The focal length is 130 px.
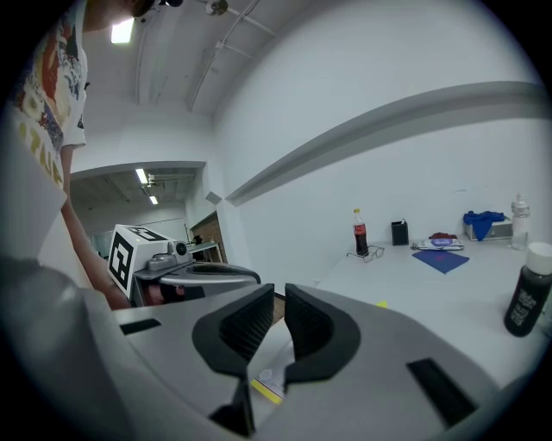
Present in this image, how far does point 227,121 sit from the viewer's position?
1565 mm

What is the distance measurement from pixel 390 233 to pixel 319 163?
697 mm

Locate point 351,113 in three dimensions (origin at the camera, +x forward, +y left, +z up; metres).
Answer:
(0.557, -0.419, 0.614)

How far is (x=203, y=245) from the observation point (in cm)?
302.3

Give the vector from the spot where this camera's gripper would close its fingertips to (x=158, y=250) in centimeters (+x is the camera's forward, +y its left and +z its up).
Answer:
(2.9, 15.2, 1.4)

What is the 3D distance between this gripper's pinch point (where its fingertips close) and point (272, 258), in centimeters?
150.7

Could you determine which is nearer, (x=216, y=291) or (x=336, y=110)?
(x=216, y=291)

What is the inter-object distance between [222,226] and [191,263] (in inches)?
81.49

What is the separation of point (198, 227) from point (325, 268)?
475.9cm

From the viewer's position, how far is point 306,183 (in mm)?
1045

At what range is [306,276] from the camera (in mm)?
1203

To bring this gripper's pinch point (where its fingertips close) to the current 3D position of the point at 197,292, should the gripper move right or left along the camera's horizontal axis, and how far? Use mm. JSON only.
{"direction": "left", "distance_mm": 77}

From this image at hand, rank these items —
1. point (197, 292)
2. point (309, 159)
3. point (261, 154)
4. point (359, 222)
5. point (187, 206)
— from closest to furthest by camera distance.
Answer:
point (197, 292), point (359, 222), point (309, 159), point (261, 154), point (187, 206)

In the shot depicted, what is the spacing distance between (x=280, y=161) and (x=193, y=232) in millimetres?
6047

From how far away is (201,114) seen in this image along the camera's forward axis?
1771mm

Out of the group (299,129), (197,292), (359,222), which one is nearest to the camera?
(197,292)

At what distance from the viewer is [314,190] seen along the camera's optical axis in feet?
3.296

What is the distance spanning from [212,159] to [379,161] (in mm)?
2135

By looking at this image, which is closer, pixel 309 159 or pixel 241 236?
pixel 309 159

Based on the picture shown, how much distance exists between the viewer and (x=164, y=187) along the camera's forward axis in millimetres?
3969

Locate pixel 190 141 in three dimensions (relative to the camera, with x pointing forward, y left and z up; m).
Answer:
(1.663, 1.395, 1.267)

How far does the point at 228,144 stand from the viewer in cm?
162.1

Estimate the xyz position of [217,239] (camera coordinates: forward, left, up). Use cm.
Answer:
(304.1, 147.9, -44.8)

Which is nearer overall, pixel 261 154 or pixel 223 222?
pixel 261 154

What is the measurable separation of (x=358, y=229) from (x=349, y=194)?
317 millimetres

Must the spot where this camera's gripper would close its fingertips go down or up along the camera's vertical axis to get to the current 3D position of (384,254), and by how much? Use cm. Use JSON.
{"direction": "down", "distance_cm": 11.5}

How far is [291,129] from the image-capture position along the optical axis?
34.13 inches
